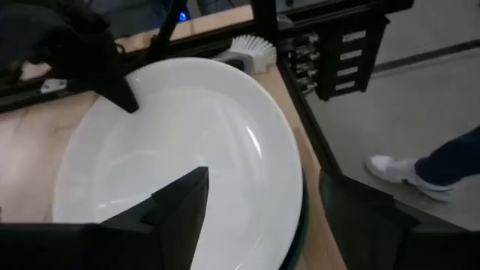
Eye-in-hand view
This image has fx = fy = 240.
Measured at the fingertips, my distance to the white plate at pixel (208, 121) is 15.4 centimeters.
